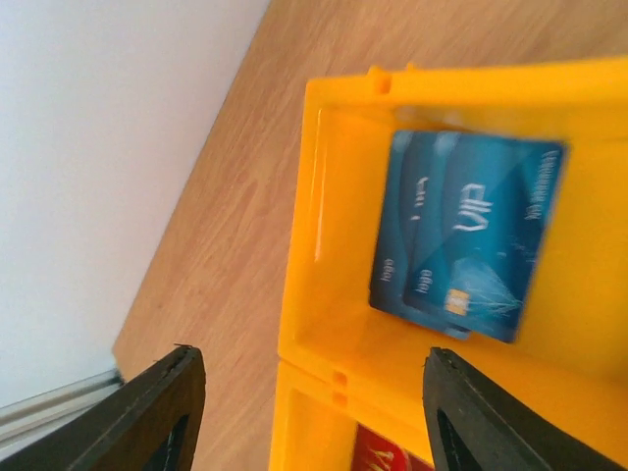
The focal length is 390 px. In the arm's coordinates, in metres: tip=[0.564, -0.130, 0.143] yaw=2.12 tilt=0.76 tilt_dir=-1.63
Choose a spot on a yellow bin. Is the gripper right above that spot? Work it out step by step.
Yellow bin: at (351, 358)
Spot straight below the gripper: (449, 300)
Error right in the image ≈ -0.026 m
Error up in the image ≈ -0.021 m
Image right, in the arm's axes = (cos(yaw), sin(yaw)) = (cos(2.12), sin(2.12)) = (-0.522, 0.853)
Image up, in the arm's axes = (-sin(yaw), cos(yaw)) = (-0.853, -0.522)
Move = error right × image right + error up × image up = -0.026 × (-0.522, 0.853) + (-0.021) × (-0.853, -0.522) = (0.031, -0.011) m
Goal = tip + move = (0.564, -0.130) + (0.031, -0.011) = (0.595, -0.141) m
Length of the move = √(0.031² + (-0.011)²) = 0.033 m
Lined up (within 0.02 m)? 0.033 ≥ 0.02, so no
